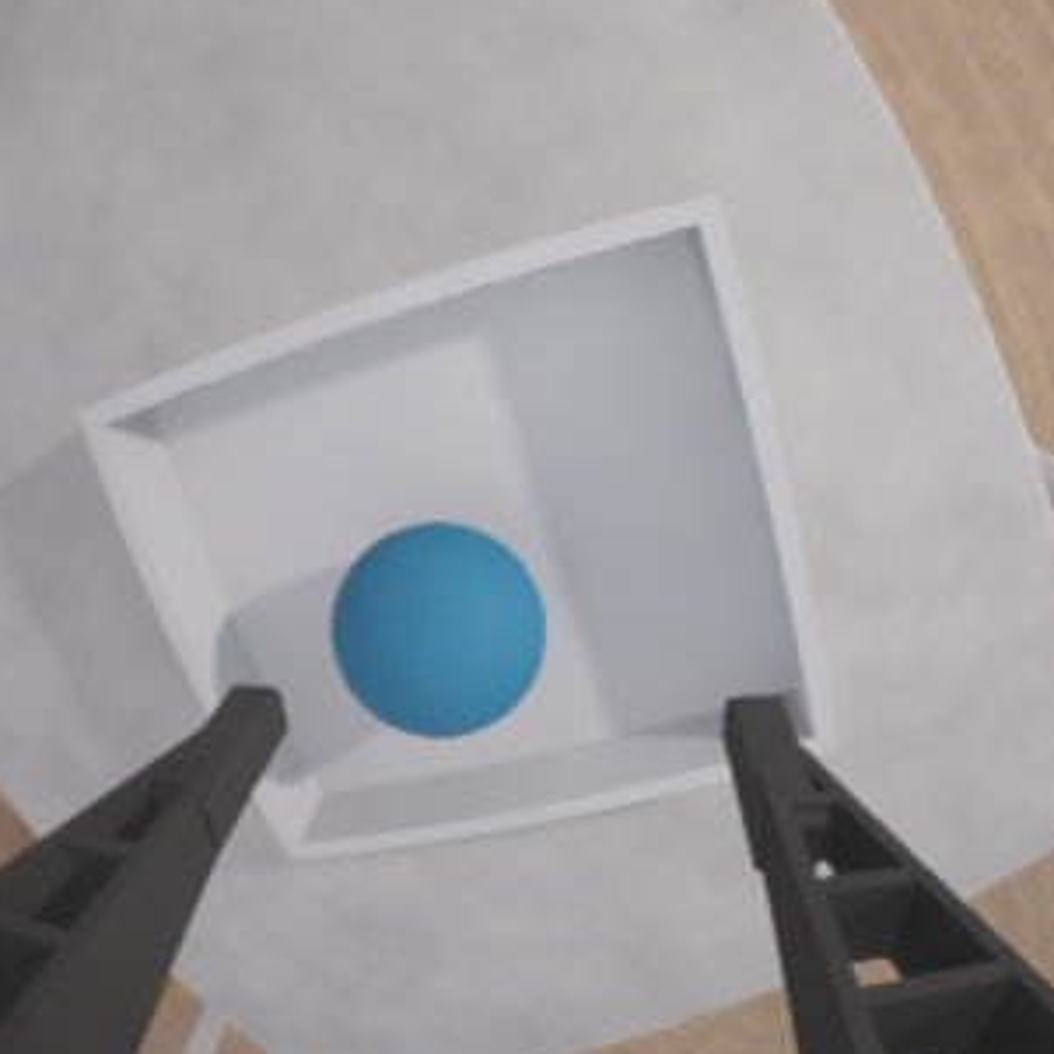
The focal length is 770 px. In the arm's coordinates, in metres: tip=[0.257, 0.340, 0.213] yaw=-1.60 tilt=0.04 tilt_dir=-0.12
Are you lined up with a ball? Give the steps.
Ball: pixel (439, 632)
Going straight down, the gripper lands at: (548, 461)
Gap right in the picture ~ -0.026 m
Gap up in the picture ~ -0.030 m
Picture right, in the arm's axes = (cos(yaw), sin(yaw)) = (cos(-1.60), sin(-1.60)) = (-0.029, -1.000)
Picture up, in the arm's axes = (-sin(yaw), cos(yaw)) = (1.000, -0.029)
Move = gap right * picture right + gap up * picture up = -0.026 * (-0.029, -1.000) + (-0.030) * (1.000, -0.029) = (-0.029, 0.027) m
New position = tip + move = (0.257, 0.340) + (-0.029, 0.027) = (0.228, 0.367) m
Distance to move = sqrt((-0.029)**2 + 0.027**2) = 0.040 m
Lined up (within 0.02 m)? 0.040 >= 0.02, so no
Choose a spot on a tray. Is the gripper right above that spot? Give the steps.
Tray: pixel (509, 446)
Going straight down, the gripper lands at: (548, 461)
Gap right in the picture ~ -0.012 m
Gap up in the picture ~ 0.006 m
Picture right, in the arm's axes = (cos(yaw), sin(yaw)) = (cos(-1.60), sin(-1.60)) = (-0.029, -1.000)
Picture up, in the arm's axes = (-sin(yaw), cos(yaw)) = (1.000, -0.029)
Move = gap right * picture right + gap up * picture up = -0.012 * (-0.029, -1.000) + 0.006 * (1.000, -0.029) = (0.006, 0.012) m
New position = tip + move = (0.257, 0.340) + (0.006, 0.012) = (0.263, 0.352) m
Distance to move = sqrt(0.006**2 + 0.012**2) = 0.013 m
Lined up (within 0.02 m)? 0.013 < 0.02, so yes
